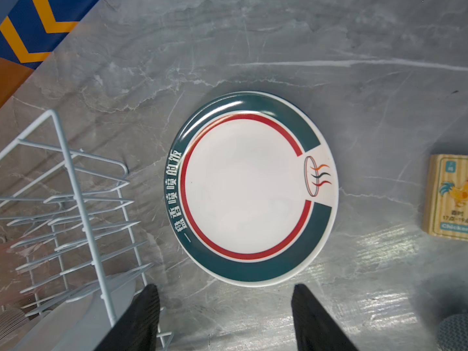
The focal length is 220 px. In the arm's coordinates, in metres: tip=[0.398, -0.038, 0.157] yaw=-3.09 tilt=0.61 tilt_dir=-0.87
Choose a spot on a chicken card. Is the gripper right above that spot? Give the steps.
Chicken card: at (458, 173)
Spot straight below the gripper: (278, 225)
Error right in the image ≈ 0.135 m
Error up in the image ≈ 0.049 m
Image right, in the arm's axes = (cos(yaw), sin(yaw)) = (cos(-3.09), sin(-3.09)) = (-0.999, -0.052)
Image up, in the arm's axes = (-sin(yaw), cos(yaw)) = (0.052, -0.999)
Move = error right × image right + error up × image up = 0.135 × (-0.999, -0.052) + 0.049 × (0.052, -0.999) = (-0.132, -0.056) m
Target = tip + move = (0.398, -0.038) + (-0.132, -0.056) = (0.266, -0.094) m
Distance to move = √((-0.132)² + (-0.056)²) = 0.143 m
Lined up (within 0.02 m)? 0.143 ≥ 0.02, so no
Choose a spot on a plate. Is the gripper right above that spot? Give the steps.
Plate: at (252, 180)
Spot straight below the gripper: (278, 225)
Error right in the image ≈ -0.027 m
Error up in the image ≈ 0.042 m
Image right, in the arm's axes = (cos(yaw), sin(yaw)) = (cos(-3.09), sin(-3.09)) = (-0.999, -0.052)
Image up, in the arm's axes = (-sin(yaw), cos(yaw)) = (0.052, -0.999)
Move = error right × image right + error up × image up = -0.027 × (-0.999, -0.052) + 0.042 × (0.052, -0.999) = (0.029, -0.041) m
Target = tip + move = (0.398, -0.038) + (0.029, -0.041) = (0.427, -0.079) m
Distance to move = √(0.029² + (-0.041)²) = 0.050 m
Lined up (within 0.02 m)? 0.050 ≥ 0.02, so no
